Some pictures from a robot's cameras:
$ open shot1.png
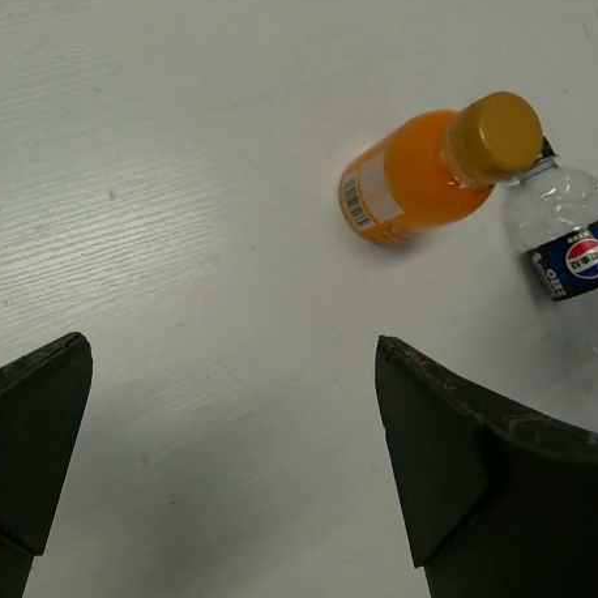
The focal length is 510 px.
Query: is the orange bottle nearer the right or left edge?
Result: right
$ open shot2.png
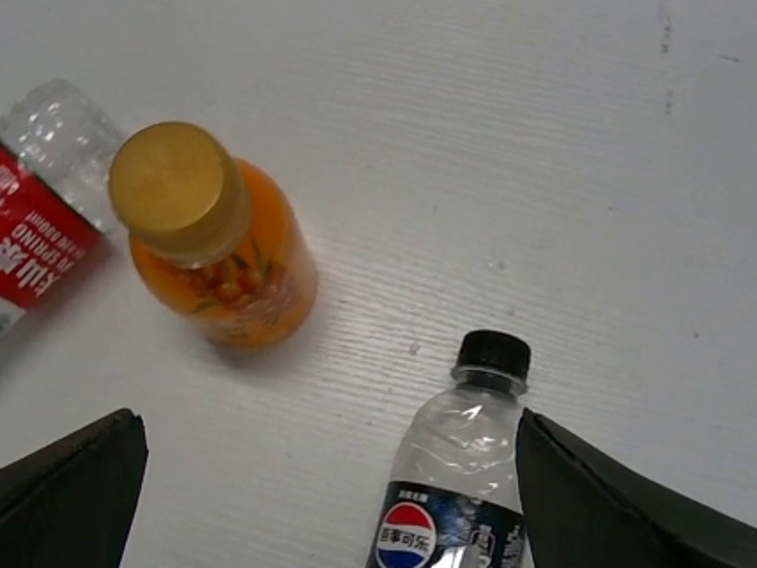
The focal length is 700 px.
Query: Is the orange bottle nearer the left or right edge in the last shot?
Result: left
